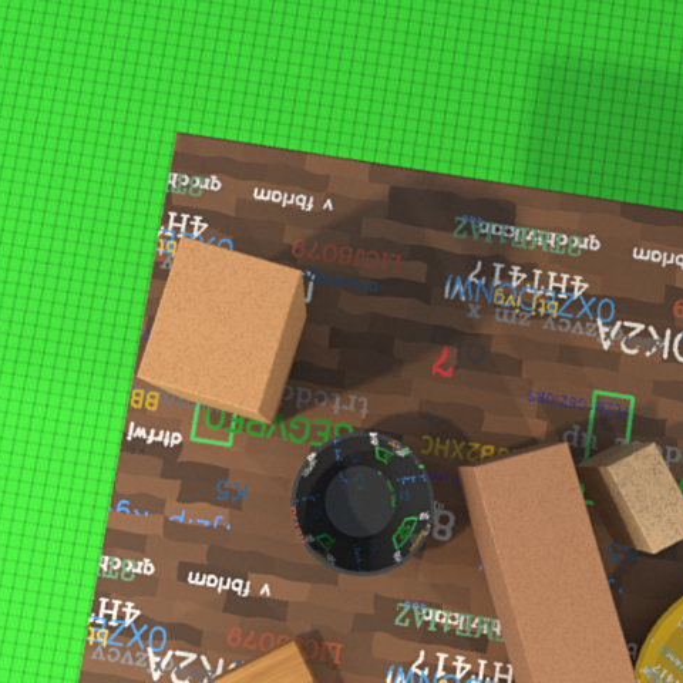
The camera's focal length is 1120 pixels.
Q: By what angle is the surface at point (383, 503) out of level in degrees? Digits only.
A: 0
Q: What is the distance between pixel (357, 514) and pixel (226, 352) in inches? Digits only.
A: 9
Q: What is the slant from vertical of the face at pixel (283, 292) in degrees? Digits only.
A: 90
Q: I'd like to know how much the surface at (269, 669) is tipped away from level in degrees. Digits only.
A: 0
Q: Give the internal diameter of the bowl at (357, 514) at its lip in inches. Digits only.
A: 4
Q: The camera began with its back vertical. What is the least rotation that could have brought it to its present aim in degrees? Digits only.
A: 84
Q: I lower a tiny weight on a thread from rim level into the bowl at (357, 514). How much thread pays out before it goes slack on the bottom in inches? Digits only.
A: 2
